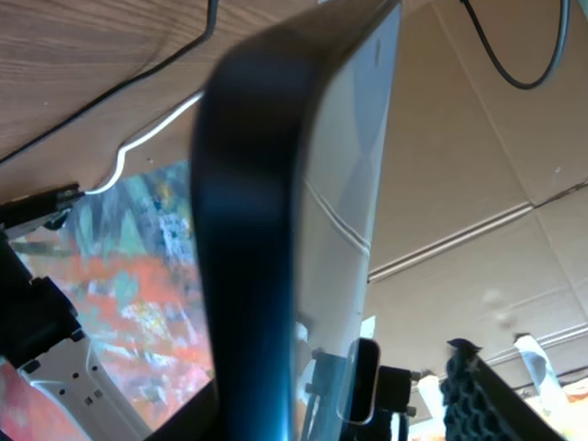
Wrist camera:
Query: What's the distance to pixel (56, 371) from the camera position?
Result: Roughly 45.8 cm.
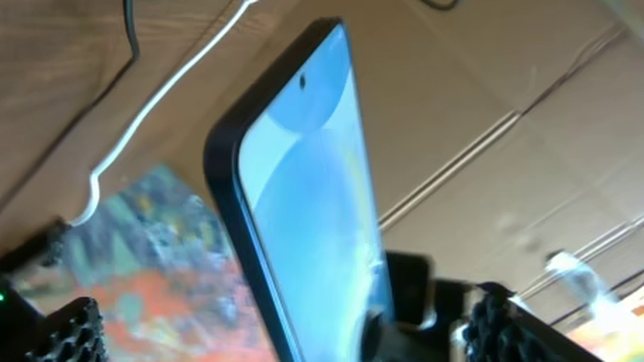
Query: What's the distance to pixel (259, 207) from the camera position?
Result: Roughly 9.4 cm.
